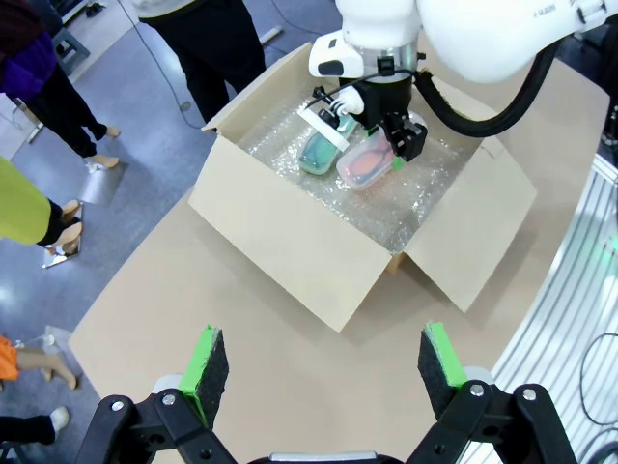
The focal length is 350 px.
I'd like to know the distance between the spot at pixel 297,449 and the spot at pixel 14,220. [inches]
Roughly 63.3 inches
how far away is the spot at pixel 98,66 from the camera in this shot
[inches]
Roughly 98.3 inches
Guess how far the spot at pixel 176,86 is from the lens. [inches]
Roughly 83.3 inches
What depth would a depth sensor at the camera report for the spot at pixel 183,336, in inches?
Roughly 20.8 inches
